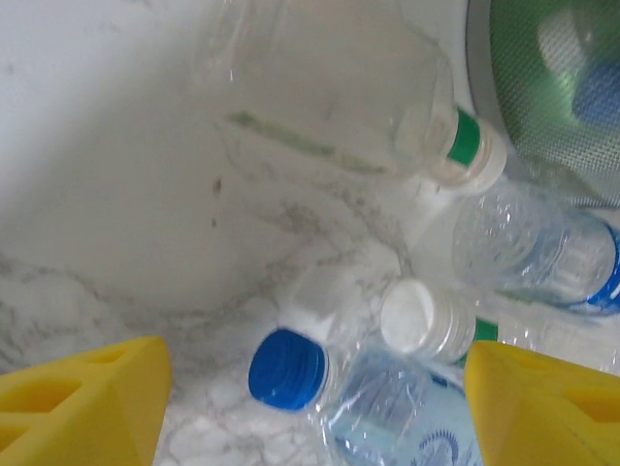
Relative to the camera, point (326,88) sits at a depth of 5.9 inches.
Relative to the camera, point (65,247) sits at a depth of 6.1 inches.
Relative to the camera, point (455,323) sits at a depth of 7.7 inches.
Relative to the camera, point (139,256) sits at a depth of 6.6 inches.
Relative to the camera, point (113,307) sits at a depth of 6.5 inches.
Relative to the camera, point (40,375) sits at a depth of 2.9 inches.
